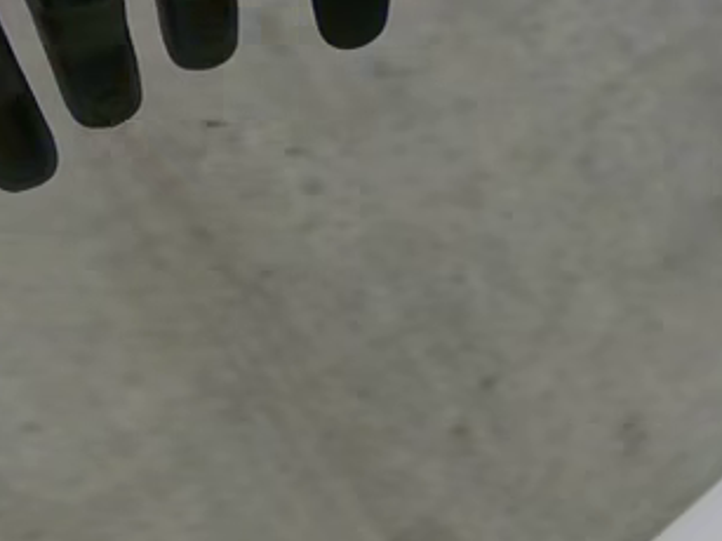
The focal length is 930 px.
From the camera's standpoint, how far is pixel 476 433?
0.647 m

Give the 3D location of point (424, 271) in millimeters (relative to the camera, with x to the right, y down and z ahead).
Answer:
(46, 2, 667)

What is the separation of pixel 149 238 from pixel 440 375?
220 millimetres

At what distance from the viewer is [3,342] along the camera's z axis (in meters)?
0.579

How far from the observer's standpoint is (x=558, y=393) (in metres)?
0.672

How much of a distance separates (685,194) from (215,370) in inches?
15.77

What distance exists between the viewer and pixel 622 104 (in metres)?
0.746

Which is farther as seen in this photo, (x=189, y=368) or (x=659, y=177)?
(x=659, y=177)

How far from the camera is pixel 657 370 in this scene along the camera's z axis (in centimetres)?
70.0

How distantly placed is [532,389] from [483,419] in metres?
0.046

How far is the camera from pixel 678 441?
690 mm

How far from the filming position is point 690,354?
2.333ft

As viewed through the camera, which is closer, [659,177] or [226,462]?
[226,462]

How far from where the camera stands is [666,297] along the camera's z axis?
718 millimetres

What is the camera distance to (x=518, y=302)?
2.235ft

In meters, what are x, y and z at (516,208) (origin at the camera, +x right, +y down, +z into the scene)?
(0.116, -0.045, 0.699)

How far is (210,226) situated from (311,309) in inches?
3.45

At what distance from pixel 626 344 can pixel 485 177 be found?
0.166 metres

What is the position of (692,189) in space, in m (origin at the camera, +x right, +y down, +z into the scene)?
(0.265, -0.064, 0.747)

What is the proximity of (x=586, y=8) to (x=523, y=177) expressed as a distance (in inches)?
6.15

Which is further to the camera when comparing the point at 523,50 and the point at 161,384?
the point at 523,50
